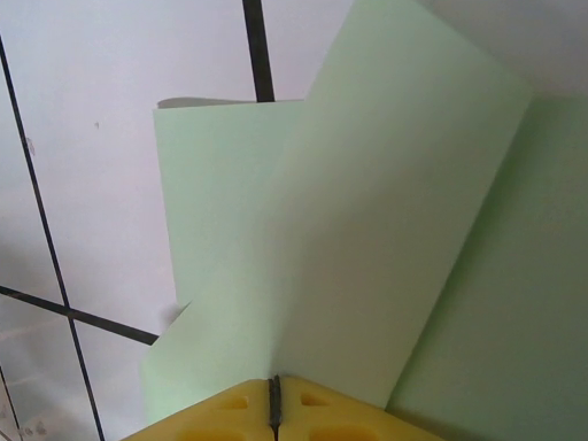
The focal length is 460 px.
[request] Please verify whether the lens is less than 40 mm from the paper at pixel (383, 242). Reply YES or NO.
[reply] NO
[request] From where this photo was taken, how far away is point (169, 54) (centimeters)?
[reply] 8.9 cm
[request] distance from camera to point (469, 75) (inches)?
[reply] 2.3 in
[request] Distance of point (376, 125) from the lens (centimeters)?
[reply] 6.6 cm
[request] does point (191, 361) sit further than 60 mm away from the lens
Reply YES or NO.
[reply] YES
